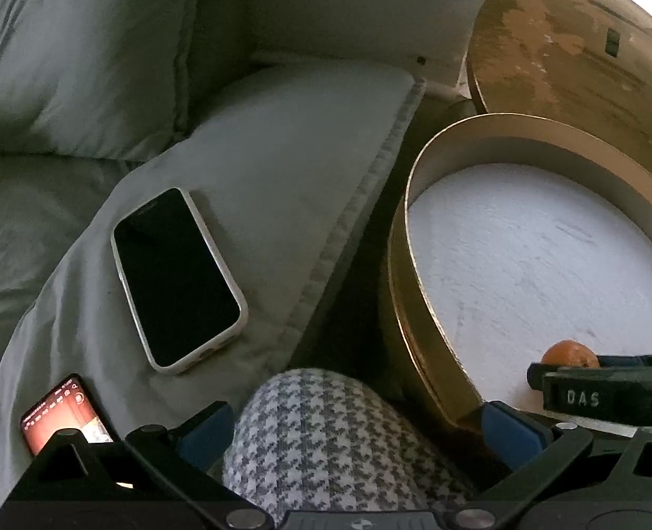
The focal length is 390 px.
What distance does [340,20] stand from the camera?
0.53 m

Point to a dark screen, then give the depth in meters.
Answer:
(178, 278), 0.293 meters

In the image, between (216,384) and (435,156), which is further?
(435,156)

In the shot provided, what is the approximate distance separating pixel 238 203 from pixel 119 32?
299 mm

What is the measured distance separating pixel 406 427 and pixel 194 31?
0.53m

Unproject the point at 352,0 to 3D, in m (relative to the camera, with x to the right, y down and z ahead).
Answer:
(0.029, -0.406, 0.497)

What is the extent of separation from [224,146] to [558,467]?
1.306 ft

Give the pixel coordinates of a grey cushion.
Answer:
[274, 152]

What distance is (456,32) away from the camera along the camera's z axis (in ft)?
1.57

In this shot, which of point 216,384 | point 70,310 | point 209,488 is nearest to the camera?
point 209,488

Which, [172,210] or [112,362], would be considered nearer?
[112,362]

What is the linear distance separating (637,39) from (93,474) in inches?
26.64

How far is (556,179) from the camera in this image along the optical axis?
38.0 cm

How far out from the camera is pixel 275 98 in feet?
1.45

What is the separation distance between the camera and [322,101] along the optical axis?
0.43 metres

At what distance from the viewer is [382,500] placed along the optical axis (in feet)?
0.57

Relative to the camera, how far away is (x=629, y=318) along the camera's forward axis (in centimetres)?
28.4

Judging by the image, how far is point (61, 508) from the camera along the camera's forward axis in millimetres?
50

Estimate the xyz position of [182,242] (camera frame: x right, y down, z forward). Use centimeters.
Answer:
(-11.9, -2.1, 31.1)
